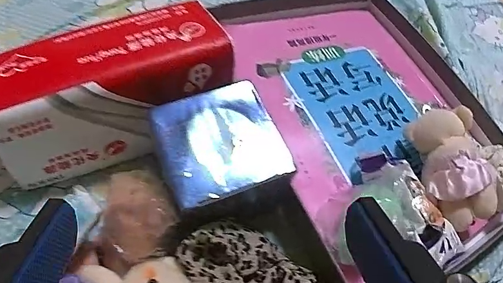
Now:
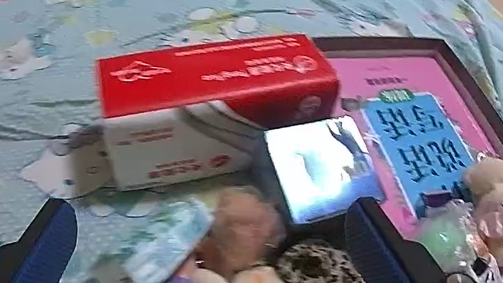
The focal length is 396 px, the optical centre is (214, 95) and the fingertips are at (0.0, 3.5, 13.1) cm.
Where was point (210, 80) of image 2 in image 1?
[87, 62]
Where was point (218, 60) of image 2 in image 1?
[98, 41]
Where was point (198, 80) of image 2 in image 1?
[74, 64]
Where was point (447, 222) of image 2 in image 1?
[381, 186]
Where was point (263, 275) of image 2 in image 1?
[156, 267]
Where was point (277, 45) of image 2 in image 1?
[163, 16]
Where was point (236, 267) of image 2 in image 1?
[127, 260]
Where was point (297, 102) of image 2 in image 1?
[184, 73]
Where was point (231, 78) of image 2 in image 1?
[108, 57]
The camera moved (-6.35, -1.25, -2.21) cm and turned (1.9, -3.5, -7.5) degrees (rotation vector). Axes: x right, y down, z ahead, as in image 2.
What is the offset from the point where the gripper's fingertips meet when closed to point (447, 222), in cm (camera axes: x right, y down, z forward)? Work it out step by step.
Match in image 1: (381, 186)
Lens distortion: too large to triangulate
Depth by eye ≈ 25.8 cm
Right of the camera ≈ 18.1 cm
Down from the camera ≈ 9.8 cm
Offset = (right, down, depth) - fingertips = (18.1, 9.8, 25.8) - (0.0, 3.5, 13.1) = (18.1, 6.3, 12.7) cm
Would closing now pinch that exact spot? no
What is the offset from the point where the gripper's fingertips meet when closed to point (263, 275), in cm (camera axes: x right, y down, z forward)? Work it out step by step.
Match in image 1: (156, 267)
Lens distortion: too large to triangulate
Depth by eye ≈ 22.9 cm
Right of the camera ≈ 3.1 cm
Down from the camera ≈ 11.3 cm
Offset = (right, down, depth) - fingertips = (3.1, 11.3, 22.9) - (0.0, 3.5, 13.1) = (3.1, 7.8, 9.8) cm
Would closing now pinch that exact spot? no
